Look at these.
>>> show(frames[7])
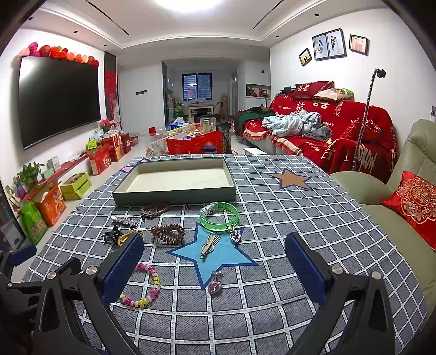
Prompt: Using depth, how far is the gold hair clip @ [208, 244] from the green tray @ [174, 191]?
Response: about 5.7 inches

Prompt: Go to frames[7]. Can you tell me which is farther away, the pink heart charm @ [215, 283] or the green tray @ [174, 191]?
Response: the green tray

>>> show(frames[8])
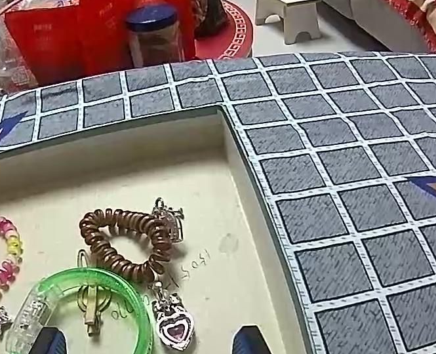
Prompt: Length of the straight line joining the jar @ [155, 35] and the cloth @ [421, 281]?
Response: about 22.4 inches

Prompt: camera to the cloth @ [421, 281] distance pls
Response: about 8.0 inches

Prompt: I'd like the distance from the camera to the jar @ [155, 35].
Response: about 25.3 inches

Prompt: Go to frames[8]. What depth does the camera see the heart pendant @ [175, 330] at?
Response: about 7.2 inches

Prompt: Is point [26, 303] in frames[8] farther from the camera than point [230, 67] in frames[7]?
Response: no

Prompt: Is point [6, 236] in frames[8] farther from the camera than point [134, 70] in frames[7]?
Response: no

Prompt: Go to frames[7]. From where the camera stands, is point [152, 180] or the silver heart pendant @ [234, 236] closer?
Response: the silver heart pendant @ [234, 236]

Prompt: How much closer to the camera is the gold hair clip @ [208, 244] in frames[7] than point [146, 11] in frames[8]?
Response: 15.9 inches

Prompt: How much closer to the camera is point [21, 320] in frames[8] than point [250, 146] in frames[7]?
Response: 105.5 inches

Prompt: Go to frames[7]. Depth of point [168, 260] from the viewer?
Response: about 9.1 inches

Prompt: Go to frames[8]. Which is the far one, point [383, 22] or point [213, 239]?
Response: point [383, 22]

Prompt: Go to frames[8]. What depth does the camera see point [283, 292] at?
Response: about 7.1 inches

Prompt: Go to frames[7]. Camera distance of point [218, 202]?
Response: about 13.5 inches

